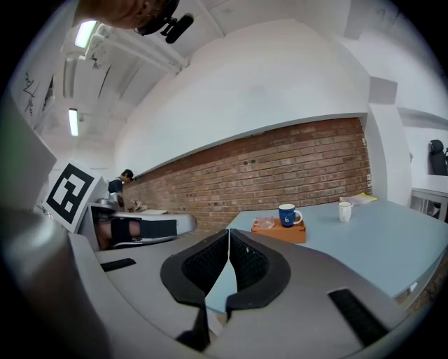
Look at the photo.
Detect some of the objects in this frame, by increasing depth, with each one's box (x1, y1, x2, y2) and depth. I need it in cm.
orange cardboard box: [251, 218, 306, 243]; 36.8 cm
blue mug: [279, 204, 303, 227]; 39.7 cm

